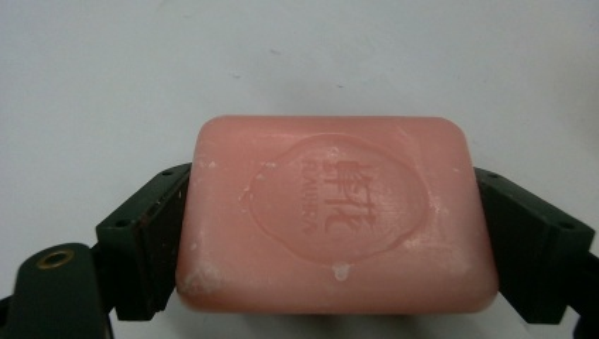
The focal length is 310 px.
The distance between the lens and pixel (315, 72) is 0.142 m.
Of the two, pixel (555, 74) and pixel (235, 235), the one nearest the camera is pixel (235, 235).
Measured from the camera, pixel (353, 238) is 0.070 m away.
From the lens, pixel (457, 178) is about 0.077 m away.
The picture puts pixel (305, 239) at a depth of 0.070 m.
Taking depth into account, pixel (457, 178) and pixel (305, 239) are 0.041 m apart.
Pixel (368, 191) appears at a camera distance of 0.074 m.
